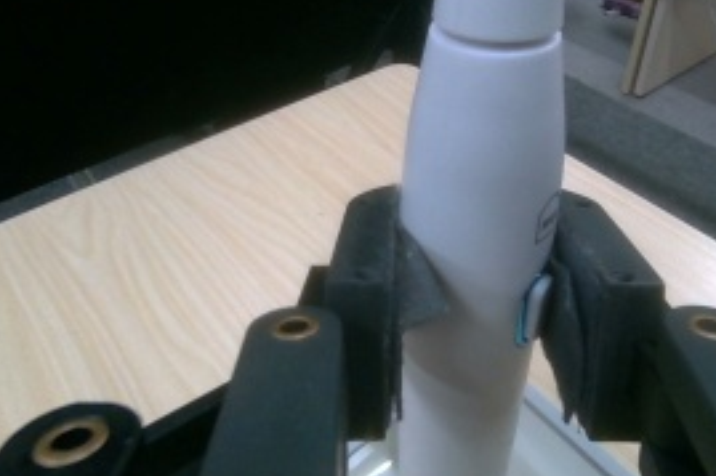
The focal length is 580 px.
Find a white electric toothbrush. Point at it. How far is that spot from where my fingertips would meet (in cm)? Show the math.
Where the fingertips would meet: pixel (459, 238), depth ≈ 11.2 cm
White electric toothbrush: pixel (483, 160), depth ≈ 8.0 cm
Forward = object depth - fingertip depth = 8.0 - 11.2 = -3.2 cm
Right of the fingertips ≈ 0.1 cm
Down from the fingertips ≈ -1.3 cm
Straight-line distance = √(forward² + right² + down²) = √((-3.2)² + 0.1² + (-1.3)²) = 3.5 cm
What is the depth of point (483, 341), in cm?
9.6
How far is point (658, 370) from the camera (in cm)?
7.1
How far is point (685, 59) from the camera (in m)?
1.778
